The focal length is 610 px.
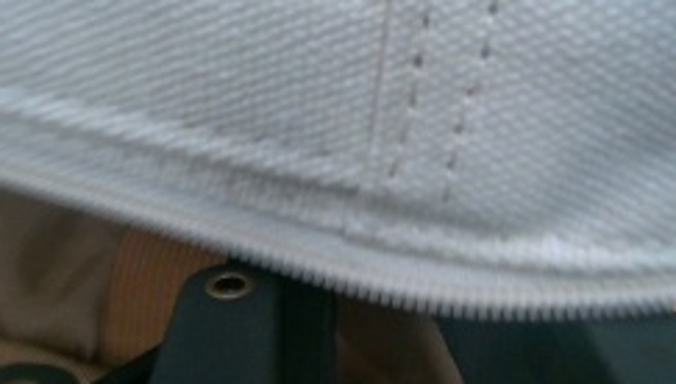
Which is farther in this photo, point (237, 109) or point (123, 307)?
point (123, 307)

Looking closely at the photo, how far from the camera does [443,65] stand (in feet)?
0.207

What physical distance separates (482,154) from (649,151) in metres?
0.019

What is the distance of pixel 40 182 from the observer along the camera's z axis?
0.238 feet

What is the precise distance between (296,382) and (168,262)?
0.111 ft

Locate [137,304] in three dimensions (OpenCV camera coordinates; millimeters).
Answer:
(-32, 18, 97)

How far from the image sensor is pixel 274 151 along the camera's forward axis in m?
0.068

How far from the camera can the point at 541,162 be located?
0.066 m

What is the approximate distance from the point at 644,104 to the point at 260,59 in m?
0.042

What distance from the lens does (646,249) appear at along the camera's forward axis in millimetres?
70

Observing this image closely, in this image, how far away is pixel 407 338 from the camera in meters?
0.094

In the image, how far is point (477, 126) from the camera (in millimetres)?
65

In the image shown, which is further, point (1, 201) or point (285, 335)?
point (1, 201)

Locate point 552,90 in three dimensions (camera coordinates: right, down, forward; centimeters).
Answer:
(2.3, -1.1, 6.4)

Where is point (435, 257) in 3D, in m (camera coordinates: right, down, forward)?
(0.011, 0.007, 0.070)

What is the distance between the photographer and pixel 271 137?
0.067 meters

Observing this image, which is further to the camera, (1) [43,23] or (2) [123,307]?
(2) [123,307]

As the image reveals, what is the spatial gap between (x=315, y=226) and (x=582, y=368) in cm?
3.2

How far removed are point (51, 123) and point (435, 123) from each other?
4.4 cm

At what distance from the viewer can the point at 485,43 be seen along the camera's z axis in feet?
0.203
